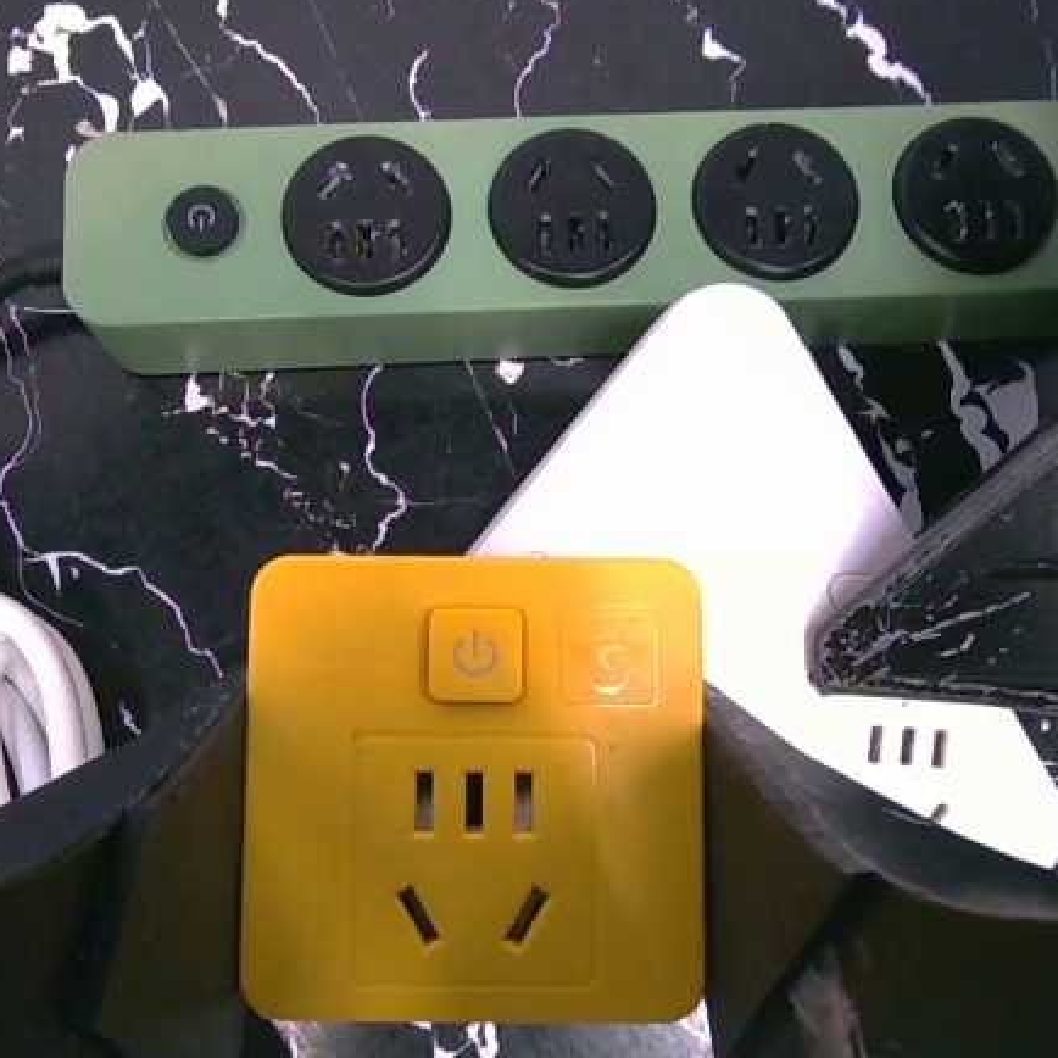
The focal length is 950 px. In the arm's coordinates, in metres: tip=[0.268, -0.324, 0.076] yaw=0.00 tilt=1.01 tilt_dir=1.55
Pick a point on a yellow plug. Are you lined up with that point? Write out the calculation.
Yellow plug: at (474, 803)
Spot straight below the gripper: (483, 702)
Offset right in the picture ~ -0.001 m
Offset up in the picture ~ -0.013 m
Picture right, in the arm's axes = (cos(yaw), sin(yaw)) = (cos(0.00), sin(0.00)) = (1.000, 0.000)
Picture up, in the arm's axes = (-sin(yaw), cos(yaw)) = (0.000, 1.000)
Move = offset right * picture right + offset up * picture up = -0.001 * (1.000, 0.000) + (-0.013) * (0.000, 1.000) = (-0.001, -0.013) m
Target = tip + move = (0.268, -0.324) + (-0.001, -0.013) = (0.267, -0.337) m
Length of the move = sqrt((-0.001)**2 + (-0.013)**2) = 0.013 m
Lined up (within 0.02 m)? 0.013 < 0.02, so yes
